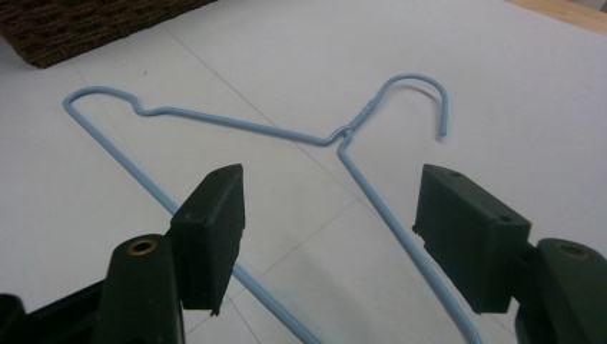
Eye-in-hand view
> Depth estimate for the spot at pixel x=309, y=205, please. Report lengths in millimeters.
190 mm.
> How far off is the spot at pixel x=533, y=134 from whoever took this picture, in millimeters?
218 mm.
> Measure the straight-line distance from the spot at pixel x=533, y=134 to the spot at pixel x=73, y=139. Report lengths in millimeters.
333 mm.
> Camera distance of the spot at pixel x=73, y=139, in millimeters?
229 mm.
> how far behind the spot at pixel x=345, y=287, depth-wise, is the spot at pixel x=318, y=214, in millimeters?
26 mm.
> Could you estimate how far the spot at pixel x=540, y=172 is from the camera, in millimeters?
198 mm.
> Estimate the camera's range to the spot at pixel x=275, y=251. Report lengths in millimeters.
173 mm.
